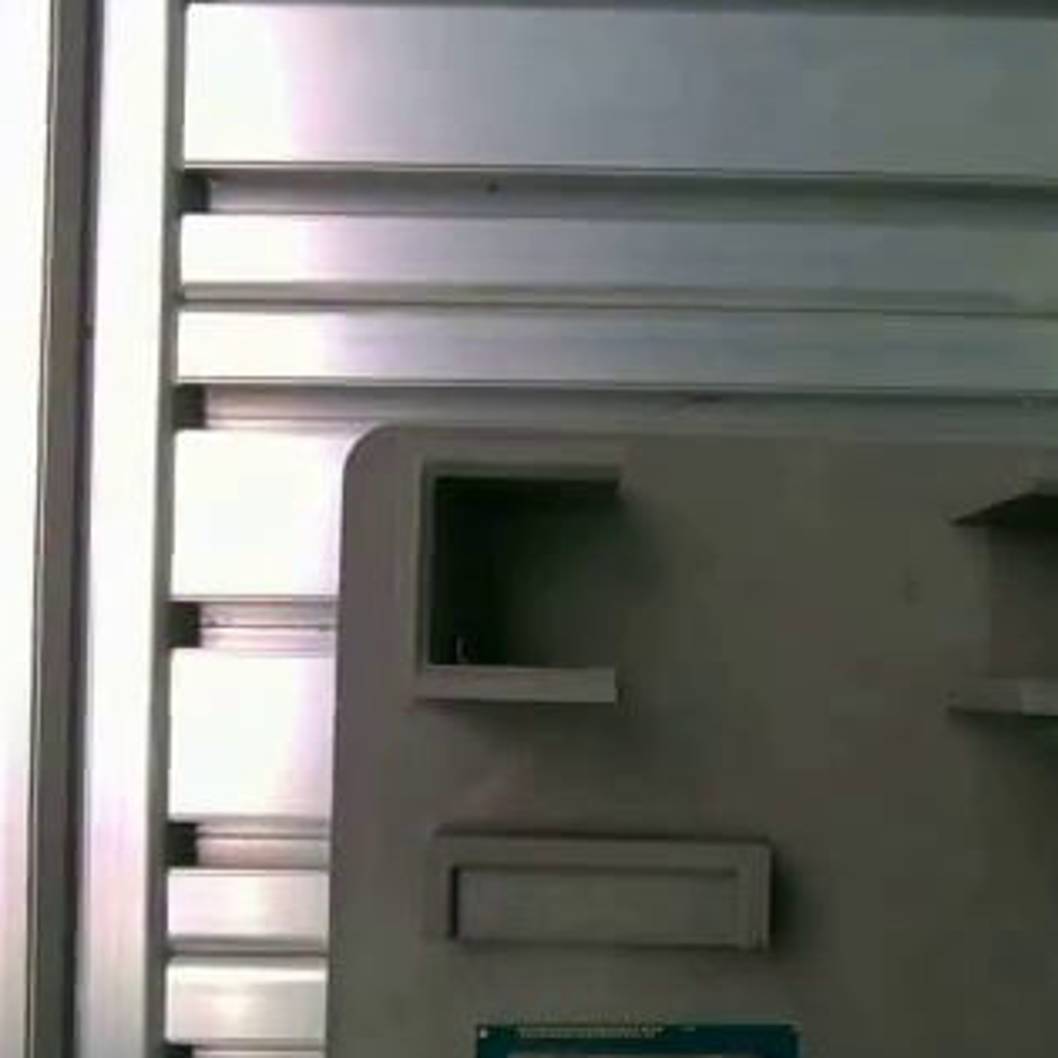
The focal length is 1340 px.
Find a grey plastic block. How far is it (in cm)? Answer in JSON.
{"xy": [505, 891], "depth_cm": 22.7}
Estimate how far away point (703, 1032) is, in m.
0.164
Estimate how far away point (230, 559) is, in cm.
24.5
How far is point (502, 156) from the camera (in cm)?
24.7
